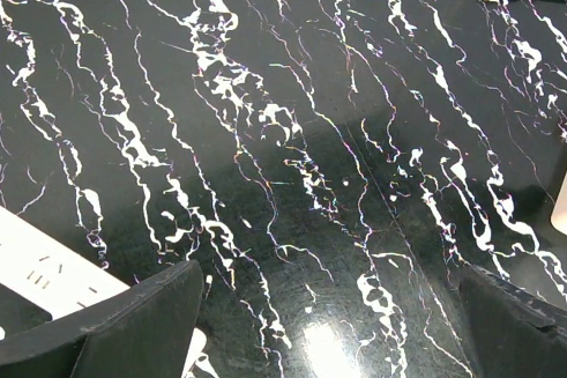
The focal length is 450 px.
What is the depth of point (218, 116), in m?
0.43
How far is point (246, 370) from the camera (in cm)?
37.4
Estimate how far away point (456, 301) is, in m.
0.43
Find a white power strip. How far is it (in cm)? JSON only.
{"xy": [30, 267], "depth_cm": 32.6}
